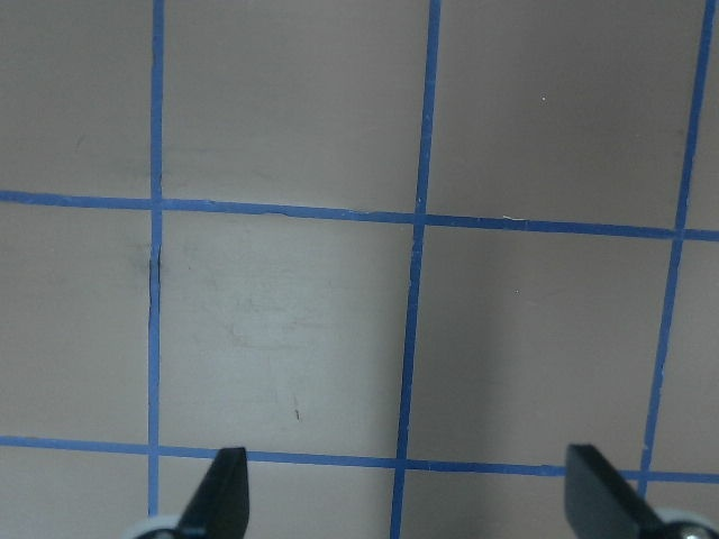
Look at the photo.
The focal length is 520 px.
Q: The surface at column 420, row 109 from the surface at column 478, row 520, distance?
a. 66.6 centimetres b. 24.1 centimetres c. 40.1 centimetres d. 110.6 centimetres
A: c
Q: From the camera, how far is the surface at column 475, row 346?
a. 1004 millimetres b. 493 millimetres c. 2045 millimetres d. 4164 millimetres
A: b
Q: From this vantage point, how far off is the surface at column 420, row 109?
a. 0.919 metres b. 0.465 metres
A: b
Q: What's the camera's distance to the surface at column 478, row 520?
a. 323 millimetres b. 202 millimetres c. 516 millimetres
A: c
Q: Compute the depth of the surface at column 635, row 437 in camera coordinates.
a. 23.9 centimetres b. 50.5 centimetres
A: b
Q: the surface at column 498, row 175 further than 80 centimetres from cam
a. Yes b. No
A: b
